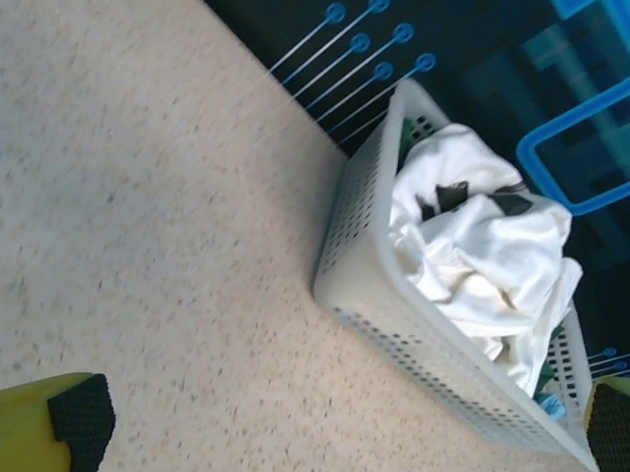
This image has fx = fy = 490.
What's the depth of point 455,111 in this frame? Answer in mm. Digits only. 495
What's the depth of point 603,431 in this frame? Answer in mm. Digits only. 86
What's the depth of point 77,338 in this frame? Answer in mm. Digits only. 256
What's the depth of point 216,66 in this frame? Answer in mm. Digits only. 429
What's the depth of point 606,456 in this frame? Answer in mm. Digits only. 85
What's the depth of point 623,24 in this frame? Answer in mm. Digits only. 406
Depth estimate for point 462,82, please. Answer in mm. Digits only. 473
